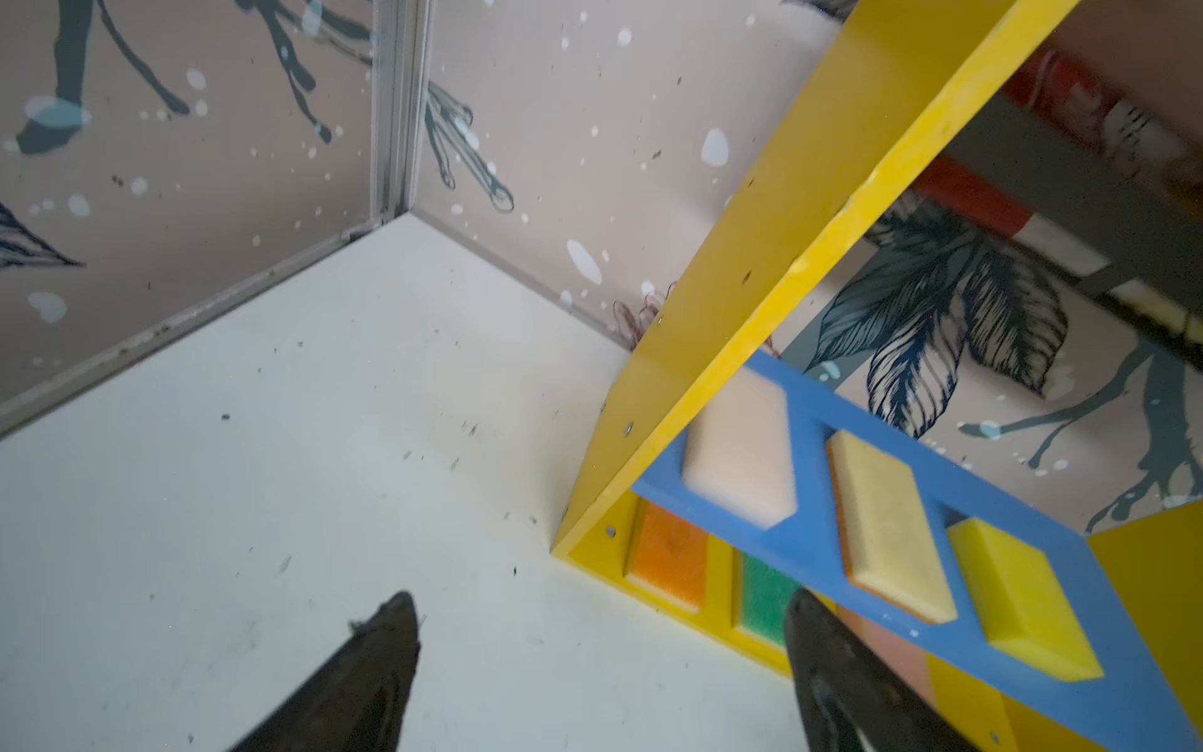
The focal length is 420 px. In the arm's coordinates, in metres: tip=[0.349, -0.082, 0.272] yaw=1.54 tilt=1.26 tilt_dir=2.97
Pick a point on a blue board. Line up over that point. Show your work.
Blue board: at (799, 554)
Where the gripper would land: (428, 735)
Error right in the image ≈ 0.199 m
Error up in the image ≈ 0.080 m
Image right, in the arm's axes = (cos(yaw), sin(yaw)) = (cos(1.54), sin(1.54)) = (0.031, 1.000)
Image up, in the arm's axes = (-sin(yaw), cos(yaw)) = (-1.000, 0.031)
Move = error right × image right + error up × image up = 0.199 × (0.031, 1.000) + 0.080 × (-1.000, 0.031) = (-0.074, 0.201) m
New position = tip + move = (0.349, -0.082) + (-0.074, 0.201) = (0.275, 0.119) m
Distance to move = √((-0.074)² + 0.201²) = 0.214 m
Lined up already (within 0.02 m)? 0.214 ≥ 0.02, so no
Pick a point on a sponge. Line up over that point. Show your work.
Sponge: at (1025, 612)
Where the gripper would land: (428, 735)
Error right in the image ≈ 0.363 m
Error up in the image ≈ 0.056 m
Image right, in the arm's axes = (cos(yaw), sin(yaw)) = (cos(1.54), sin(1.54)) = (0.031, 1.000)
Image up, in the arm's axes = (-sin(yaw), cos(yaw)) = (-1.000, 0.031)
Move = error right × image right + error up × image up = 0.363 × (0.031, 1.000) + 0.056 × (-1.000, 0.031) = (-0.045, 0.365) m
New position = tip + move = (0.349, -0.082) + (-0.045, 0.365) = (0.304, 0.283) m
Distance to move = √((-0.045)² + 0.365²) = 0.368 m
Lined up already (within 0.02 m)? 0.368 ≥ 0.02, so no
